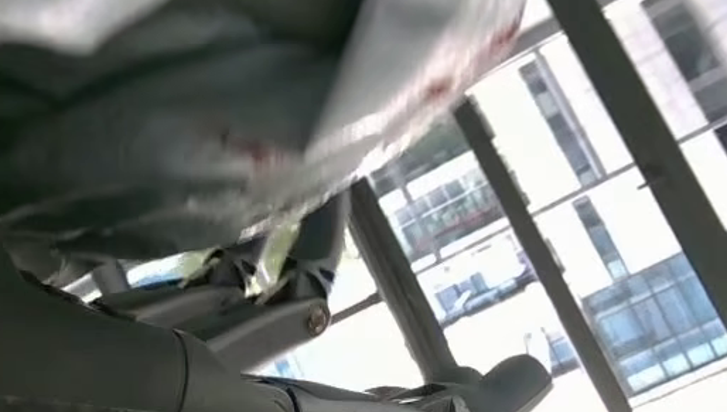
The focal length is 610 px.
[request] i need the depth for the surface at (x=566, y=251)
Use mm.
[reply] Close to 2292 mm.
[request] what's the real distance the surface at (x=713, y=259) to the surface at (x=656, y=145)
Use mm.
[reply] Roughly 457 mm.
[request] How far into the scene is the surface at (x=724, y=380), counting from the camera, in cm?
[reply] Looks like 212.6 cm.
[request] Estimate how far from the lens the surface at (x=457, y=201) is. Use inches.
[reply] It's roughly 94.7 in from the lens.
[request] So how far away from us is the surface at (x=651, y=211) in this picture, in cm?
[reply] Around 221.0 cm.
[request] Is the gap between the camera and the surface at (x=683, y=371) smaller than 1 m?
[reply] no
